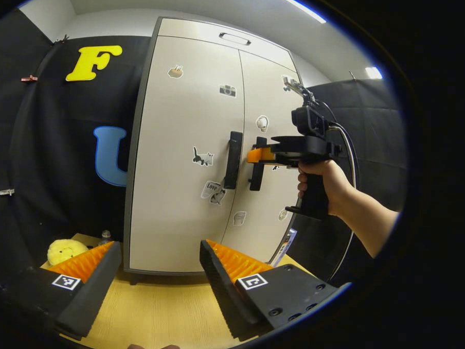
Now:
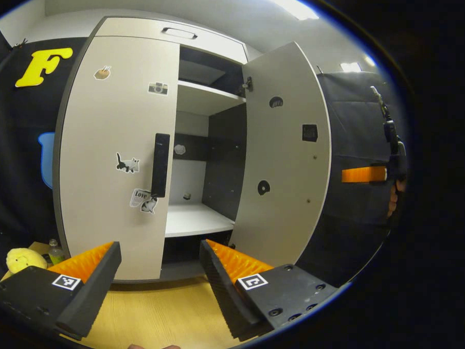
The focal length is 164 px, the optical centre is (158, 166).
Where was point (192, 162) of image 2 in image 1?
hidden
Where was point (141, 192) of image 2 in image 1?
[212, 184]
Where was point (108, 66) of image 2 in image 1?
[179, 66]
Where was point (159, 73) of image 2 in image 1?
[226, 76]
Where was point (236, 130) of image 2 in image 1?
hidden
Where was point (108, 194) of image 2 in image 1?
[182, 185]
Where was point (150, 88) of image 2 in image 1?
[220, 89]
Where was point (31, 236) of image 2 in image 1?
[74, 228]
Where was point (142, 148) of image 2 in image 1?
[216, 144]
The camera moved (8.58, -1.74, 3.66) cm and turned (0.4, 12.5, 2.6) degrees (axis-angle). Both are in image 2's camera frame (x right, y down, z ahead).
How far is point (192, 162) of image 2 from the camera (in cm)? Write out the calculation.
Same point in image 1: hidden, so can't triangulate
Depth by eye ≈ 70.2 cm
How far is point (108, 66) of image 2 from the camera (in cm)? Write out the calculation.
Same point in image 1: (179, 66)
Lens distortion: too large to triangulate
Depth by eye ≈ 31.6 cm
